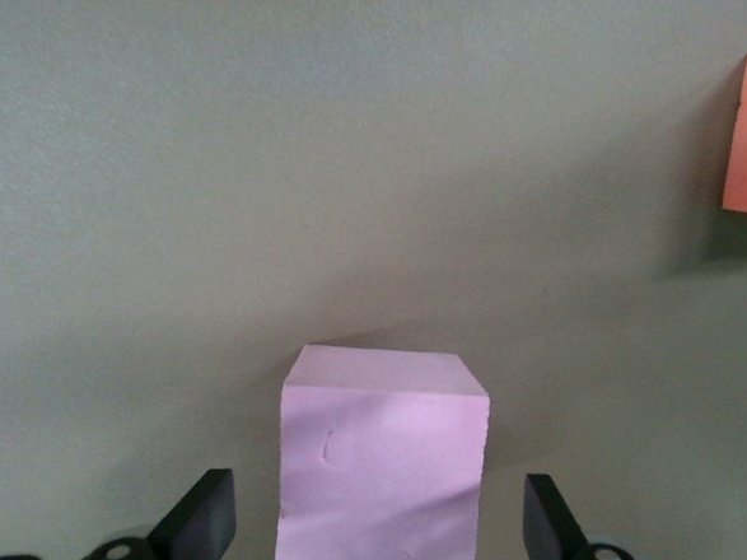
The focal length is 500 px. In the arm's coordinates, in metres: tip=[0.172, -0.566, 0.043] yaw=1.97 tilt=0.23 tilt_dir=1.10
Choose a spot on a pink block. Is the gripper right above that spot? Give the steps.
Pink block: at (383, 432)
Where the gripper would land: (380, 497)
Gap right in the image: about 0.002 m
Gap up in the image: about 0.032 m
Image right, in the arm's axes = (cos(yaw), sin(yaw)) = (cos(1.97), sin(1.97)) = (-0.389, 0.921)
Image up, in the arm's axes = (-sin(yaw), cos(yaw)) = (-0.921, -0.389)
Move = gap right * image right + gap up * image up = 0.002 * (-0.389, 0.921) + 0.032 * (-0.921, -0.389) = (-0.030, -0.011) m
Goal = tip + move = (0.172, -0.566) + (-0.030, -0.011) = (0.142, -0.577) m
Distance to move = sqrt((-0.030)^2 + (-0.011)^2) = 0.032 m
Lined up (within 0.02 m)? 0.032 >= 0.02, so no
